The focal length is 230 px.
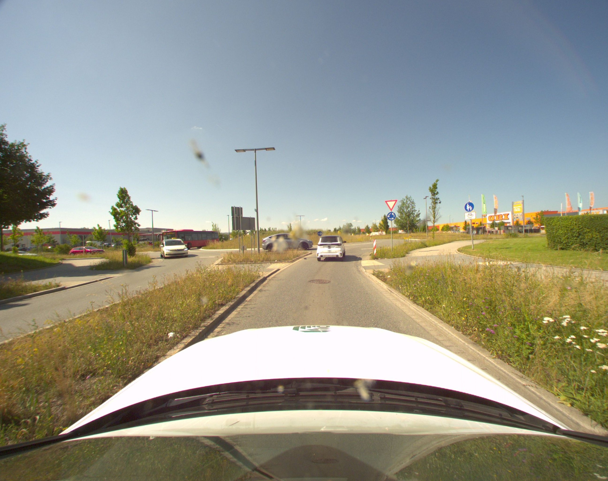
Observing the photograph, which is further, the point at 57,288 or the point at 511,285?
the point at 57,288

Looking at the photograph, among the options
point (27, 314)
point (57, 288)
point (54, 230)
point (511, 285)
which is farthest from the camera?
point (54, 230)

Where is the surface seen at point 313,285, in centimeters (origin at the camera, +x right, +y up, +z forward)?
(16, -140, 691)

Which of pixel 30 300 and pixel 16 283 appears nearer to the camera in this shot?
pixel 30 300

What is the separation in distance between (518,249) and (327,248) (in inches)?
422

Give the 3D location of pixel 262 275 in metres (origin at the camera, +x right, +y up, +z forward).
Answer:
(-1.68, -1.31, 8.26)

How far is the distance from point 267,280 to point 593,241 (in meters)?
13.9

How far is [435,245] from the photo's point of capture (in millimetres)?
19756

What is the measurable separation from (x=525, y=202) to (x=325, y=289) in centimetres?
6021

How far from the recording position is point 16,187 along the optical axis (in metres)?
12.3

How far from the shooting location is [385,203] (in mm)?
15232

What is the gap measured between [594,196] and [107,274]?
90.1 m

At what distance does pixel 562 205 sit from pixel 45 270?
7491 cm

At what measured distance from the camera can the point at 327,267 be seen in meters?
10.6

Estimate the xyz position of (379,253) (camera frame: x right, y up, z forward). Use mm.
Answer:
(4266, -838, 13560)

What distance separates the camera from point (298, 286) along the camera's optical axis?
6928 mm

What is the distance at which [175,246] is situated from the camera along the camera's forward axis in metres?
19.7

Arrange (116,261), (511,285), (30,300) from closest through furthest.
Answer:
(511,285)
(30,300)
(116,261)

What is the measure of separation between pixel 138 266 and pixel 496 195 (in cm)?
6641

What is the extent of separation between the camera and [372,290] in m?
6.28

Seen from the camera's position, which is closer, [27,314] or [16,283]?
[27,314]

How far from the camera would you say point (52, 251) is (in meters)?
58.2

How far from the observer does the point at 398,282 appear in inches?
224
